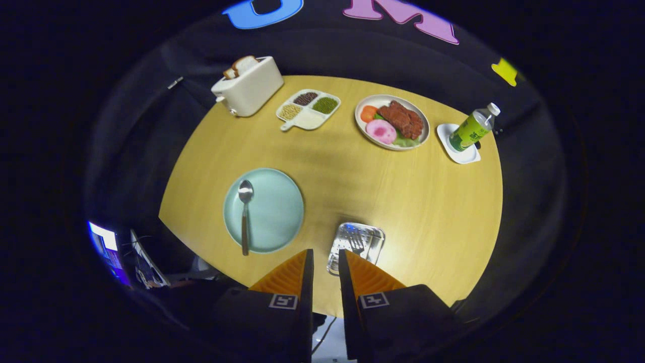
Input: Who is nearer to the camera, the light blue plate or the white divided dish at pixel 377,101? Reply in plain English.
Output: Of the two, the light blue plate and the white divided dish at pixel 377,101, the one nearest the camera is the light blue plate.
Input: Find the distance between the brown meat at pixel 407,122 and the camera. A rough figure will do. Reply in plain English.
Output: The camera is separated from the brown meat at pixel 407,122 by 349 mm.
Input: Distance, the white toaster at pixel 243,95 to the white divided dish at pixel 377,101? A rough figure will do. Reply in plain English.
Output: From the white toaster at pixel 243,95 to the white divided dish at pixel 377,101 it is 390 mm.
